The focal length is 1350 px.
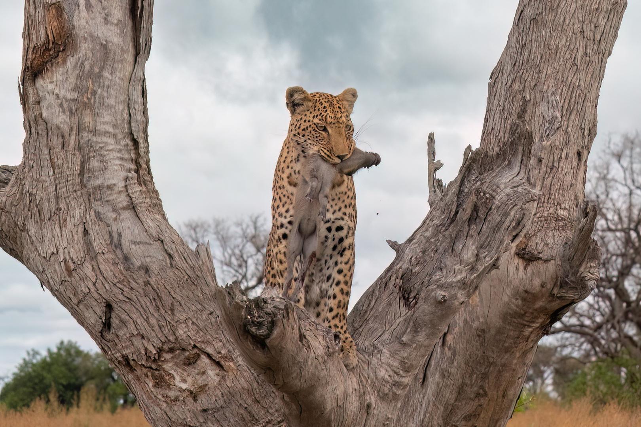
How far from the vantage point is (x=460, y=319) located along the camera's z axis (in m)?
10.8

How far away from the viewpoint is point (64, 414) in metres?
27.1

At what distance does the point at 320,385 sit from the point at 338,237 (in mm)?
3776

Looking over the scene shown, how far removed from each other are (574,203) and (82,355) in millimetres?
31459

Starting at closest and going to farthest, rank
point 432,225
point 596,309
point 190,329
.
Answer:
point 190,329 < point 432,225 < point 596,309

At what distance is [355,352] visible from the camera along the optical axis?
33.3 feet

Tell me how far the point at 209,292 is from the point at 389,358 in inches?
72.6

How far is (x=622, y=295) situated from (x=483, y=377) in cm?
3139

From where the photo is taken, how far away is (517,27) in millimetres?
12500

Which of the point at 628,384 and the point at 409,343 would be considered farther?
the point at 628,384

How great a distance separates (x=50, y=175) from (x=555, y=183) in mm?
4339

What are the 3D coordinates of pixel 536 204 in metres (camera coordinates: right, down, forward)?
(1.73, -0.07, 10.84)

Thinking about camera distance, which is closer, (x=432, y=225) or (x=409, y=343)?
(x=409, y=343)

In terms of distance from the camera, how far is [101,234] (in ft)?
28.3

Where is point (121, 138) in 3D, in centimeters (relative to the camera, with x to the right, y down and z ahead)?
(-134, -50, 909)

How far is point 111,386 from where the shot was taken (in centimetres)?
3809

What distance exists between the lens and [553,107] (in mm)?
11359

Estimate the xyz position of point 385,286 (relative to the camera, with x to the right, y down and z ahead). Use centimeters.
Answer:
(59, 66, 1230)

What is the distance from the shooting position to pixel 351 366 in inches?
388

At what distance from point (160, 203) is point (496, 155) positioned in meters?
3.57

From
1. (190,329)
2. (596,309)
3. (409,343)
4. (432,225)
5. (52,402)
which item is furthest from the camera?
(596,309)

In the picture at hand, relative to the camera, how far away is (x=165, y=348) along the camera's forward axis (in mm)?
8297

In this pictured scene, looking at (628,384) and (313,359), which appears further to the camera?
(628,384)
